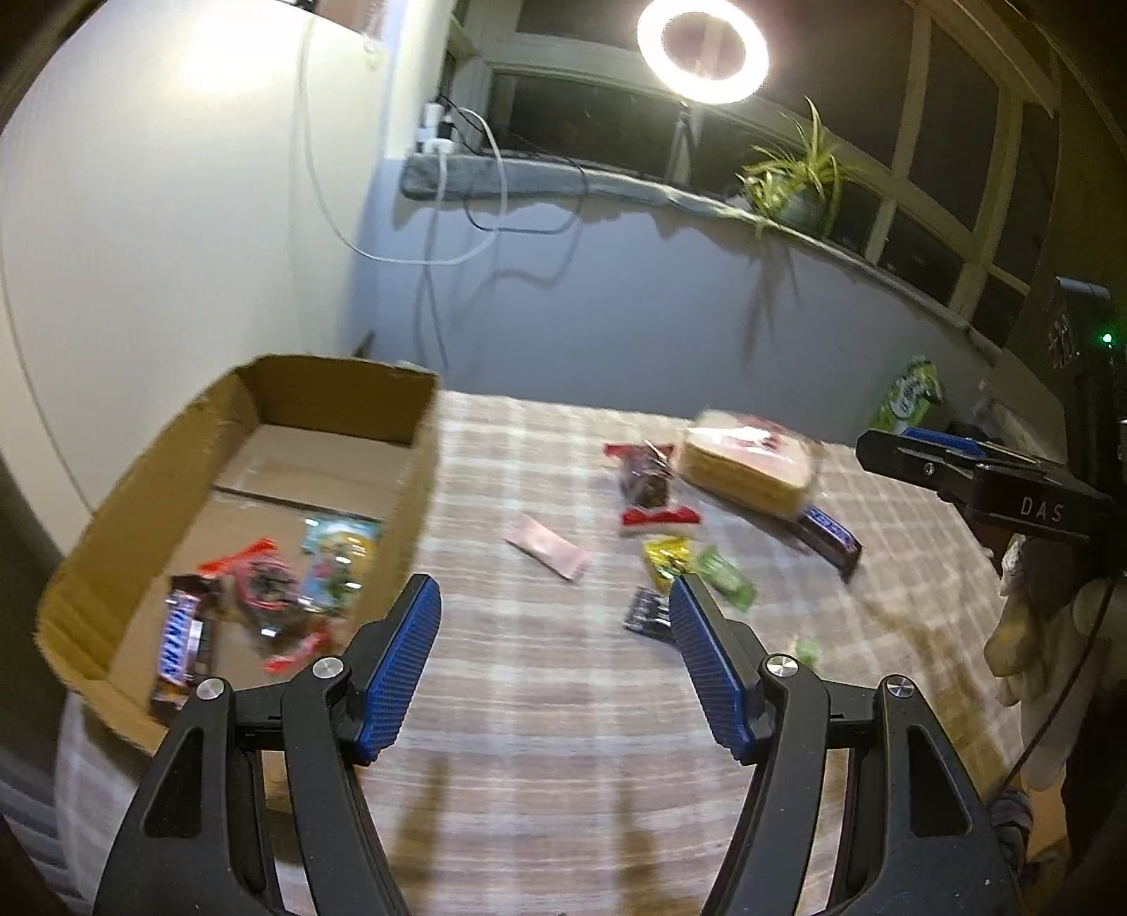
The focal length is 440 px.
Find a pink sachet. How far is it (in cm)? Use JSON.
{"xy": [545, 556], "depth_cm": 25.0}
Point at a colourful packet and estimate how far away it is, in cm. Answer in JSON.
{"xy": [338, 556], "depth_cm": 20.2}
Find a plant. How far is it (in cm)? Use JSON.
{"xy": [797, 176], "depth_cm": 54.8}
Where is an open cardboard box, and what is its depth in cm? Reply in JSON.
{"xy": [415, 451], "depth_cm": 21.0}
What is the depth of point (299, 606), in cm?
16.6
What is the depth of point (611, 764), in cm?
16.3
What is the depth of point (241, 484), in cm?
23.9
